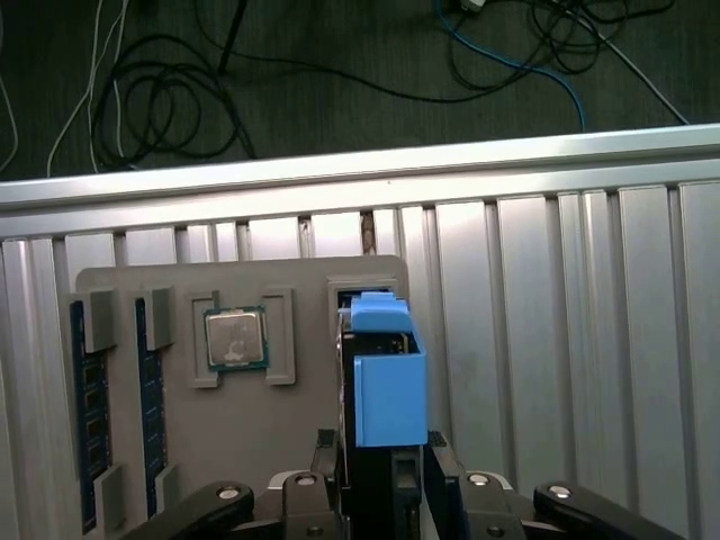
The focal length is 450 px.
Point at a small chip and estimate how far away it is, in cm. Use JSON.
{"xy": [236, 332], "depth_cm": 26.6}
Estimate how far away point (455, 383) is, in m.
0.289
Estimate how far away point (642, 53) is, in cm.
111.6
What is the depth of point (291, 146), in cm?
112.1
